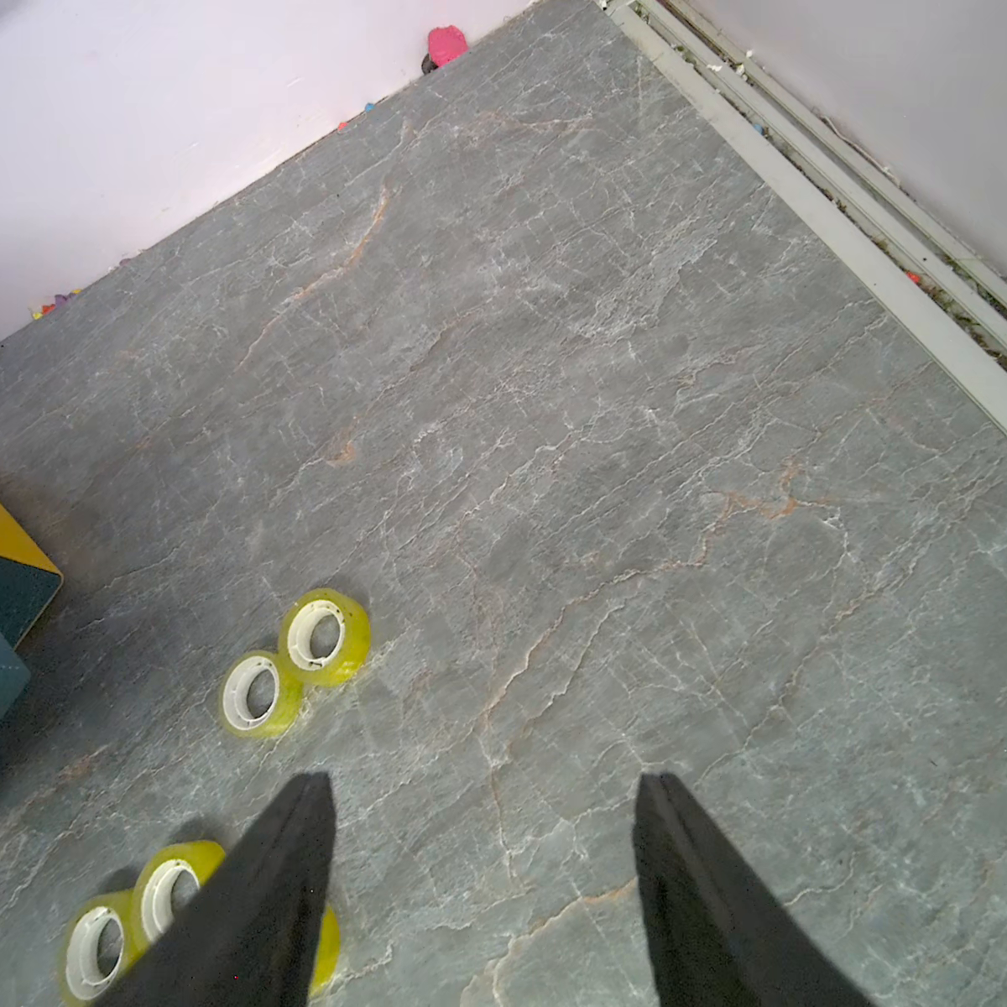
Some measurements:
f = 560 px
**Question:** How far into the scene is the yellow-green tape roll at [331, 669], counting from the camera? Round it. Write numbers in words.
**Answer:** Thirty centimetres.

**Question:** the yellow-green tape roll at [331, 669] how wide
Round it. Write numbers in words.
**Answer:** Five centimetres.

